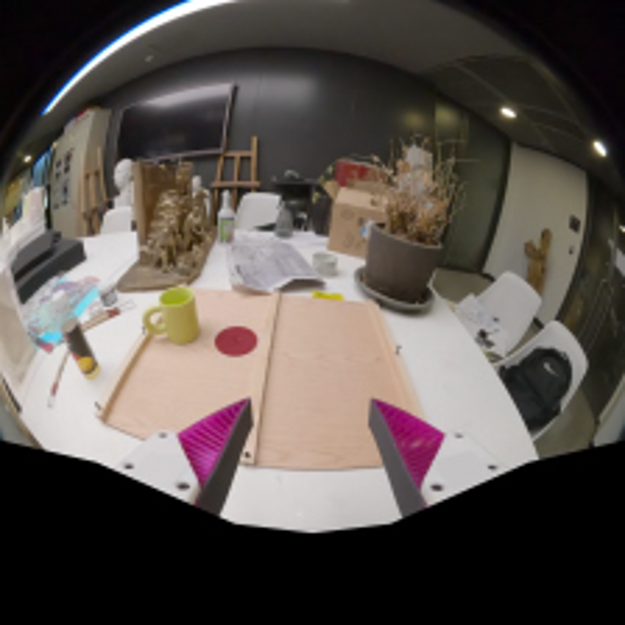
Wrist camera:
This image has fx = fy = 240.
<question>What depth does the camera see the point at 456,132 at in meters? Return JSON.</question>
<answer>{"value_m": 2.098}</answer>
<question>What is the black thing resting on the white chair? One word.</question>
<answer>Backpack</answer>
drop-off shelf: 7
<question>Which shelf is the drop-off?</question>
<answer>The drop-off is shelf 7.</answer>
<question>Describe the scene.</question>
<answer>A two-jawed gripper with magenta pads reaches over a white table holding a wooden board, with a yellow-green mug and a dark red disc on it. Papers, a bottle, a brown sculpture and a potted dried plant sit further back. White chairs, easels and a wall-mounted screen are around the room.</answer>
